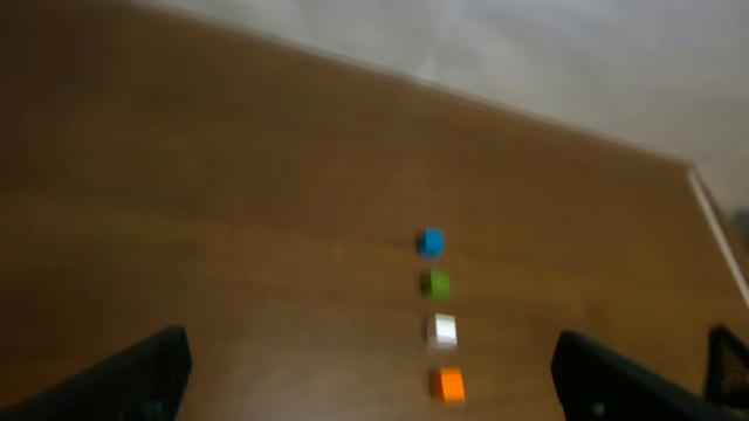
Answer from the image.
Query: Question for the scene: gripper goes 80 centimetres ahead in its facing direction — is the blue cube still beyond it? Write 1 for yes and 0 for no.
Result: 0
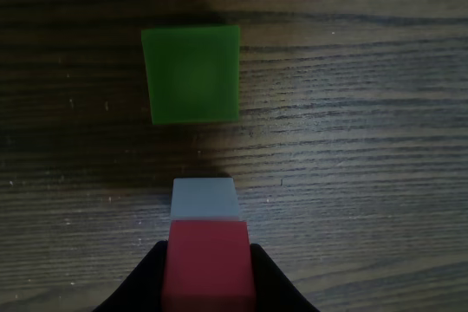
Query: Question for the scene: gripper goes 2 centimetres ahead in its facing direction — is the green cube @ <192, 74> still beyond it? Write 1 for yes and 0 for no.
Result: 0
